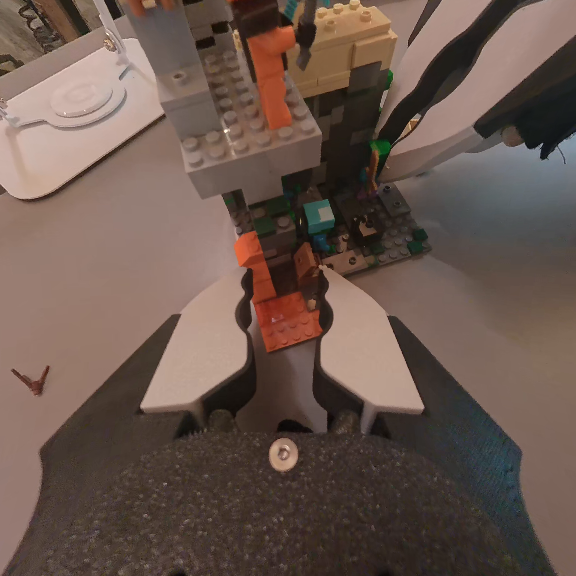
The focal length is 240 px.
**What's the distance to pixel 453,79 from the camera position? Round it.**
14 centimeters

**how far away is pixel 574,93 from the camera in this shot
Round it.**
10 centimeters

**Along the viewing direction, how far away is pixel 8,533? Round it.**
12 centimeters

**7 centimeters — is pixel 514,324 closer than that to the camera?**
No

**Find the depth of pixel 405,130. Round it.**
21 centimeters

